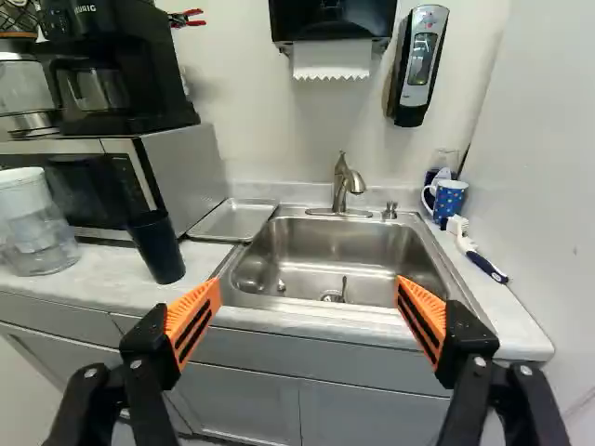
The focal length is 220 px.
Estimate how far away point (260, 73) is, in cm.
75.3
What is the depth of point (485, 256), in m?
0.61
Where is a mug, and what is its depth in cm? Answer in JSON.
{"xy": [449, 190], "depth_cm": 70.7}
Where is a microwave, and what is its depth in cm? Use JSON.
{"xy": [106, 180], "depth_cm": 55.6}
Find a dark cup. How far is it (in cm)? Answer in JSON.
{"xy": [152, 231], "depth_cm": 46.5}
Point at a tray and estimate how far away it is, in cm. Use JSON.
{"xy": [236, 220], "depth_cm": 81.6}
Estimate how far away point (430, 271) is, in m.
0.61
